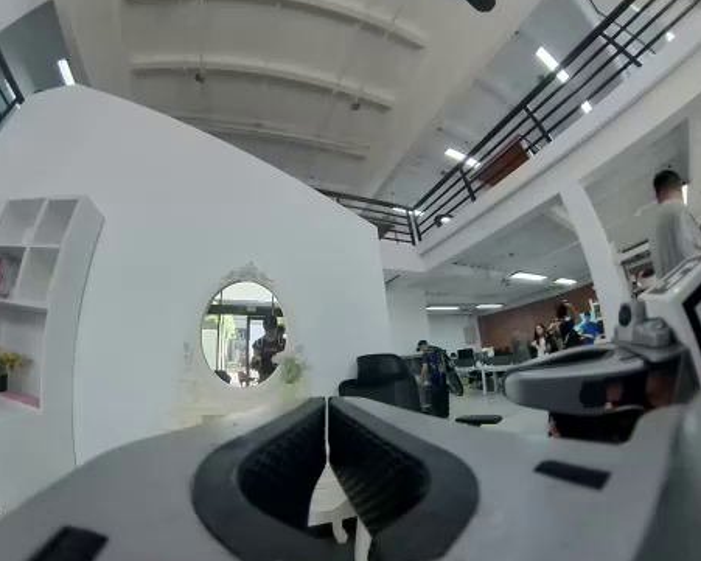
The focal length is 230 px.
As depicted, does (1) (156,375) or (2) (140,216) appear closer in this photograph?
(1) (156,375)

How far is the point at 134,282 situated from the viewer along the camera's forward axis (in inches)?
38.38

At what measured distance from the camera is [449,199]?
3.52 metres

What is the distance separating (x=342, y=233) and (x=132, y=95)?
574.1 centimetres

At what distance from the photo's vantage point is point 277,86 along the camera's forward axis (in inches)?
143.84

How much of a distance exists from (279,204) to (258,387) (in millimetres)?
1143

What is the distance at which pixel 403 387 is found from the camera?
1257 mm

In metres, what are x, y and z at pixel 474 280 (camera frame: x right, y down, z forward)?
(2.557, 0.004, 4.601)

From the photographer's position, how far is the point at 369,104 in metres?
4.29

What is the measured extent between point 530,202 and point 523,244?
55.80 inches

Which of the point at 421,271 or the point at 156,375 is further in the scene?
the point at 421,271

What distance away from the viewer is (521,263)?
410.1 centimetres

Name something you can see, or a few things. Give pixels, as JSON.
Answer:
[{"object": "oval mirror", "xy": [241, 333]}]

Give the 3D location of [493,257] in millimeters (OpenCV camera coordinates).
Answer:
(2507, -399, 3832)

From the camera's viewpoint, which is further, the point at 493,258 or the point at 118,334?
the point at 493,258

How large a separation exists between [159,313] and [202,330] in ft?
0.85

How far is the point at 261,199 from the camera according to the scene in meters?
1.44

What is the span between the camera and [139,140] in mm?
1219
